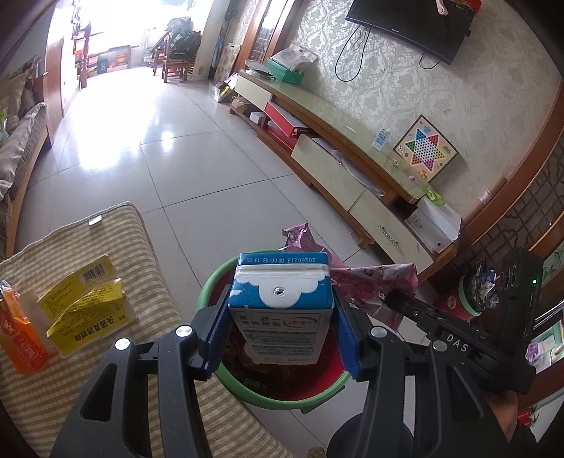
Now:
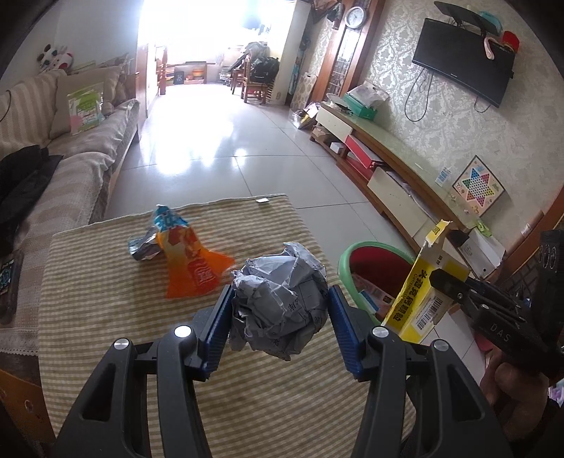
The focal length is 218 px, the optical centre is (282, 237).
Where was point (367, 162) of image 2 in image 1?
[289, 129]
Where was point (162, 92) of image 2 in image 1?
[83, 85]
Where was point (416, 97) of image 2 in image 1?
[349, 55]
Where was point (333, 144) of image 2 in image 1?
[253, 115]
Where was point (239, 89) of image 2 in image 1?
[160, 69]
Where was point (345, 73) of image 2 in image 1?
[270, 38]
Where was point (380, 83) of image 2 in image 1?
[308, 45]
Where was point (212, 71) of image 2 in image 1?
[136, 54]
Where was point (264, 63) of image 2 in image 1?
[184, 38]
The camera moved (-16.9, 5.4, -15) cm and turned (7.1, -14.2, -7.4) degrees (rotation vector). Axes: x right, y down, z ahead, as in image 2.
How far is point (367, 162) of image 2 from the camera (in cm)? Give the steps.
Match in image 1: (289, 129)
Lens distortion: too large to triangulate
Estimated depth ≈ 128.3 cm
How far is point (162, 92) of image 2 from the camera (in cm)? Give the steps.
Match in image 1: (83, 85)
Lens distortion: too large to triangulate
Estimated depth ≈ 236.9 cm
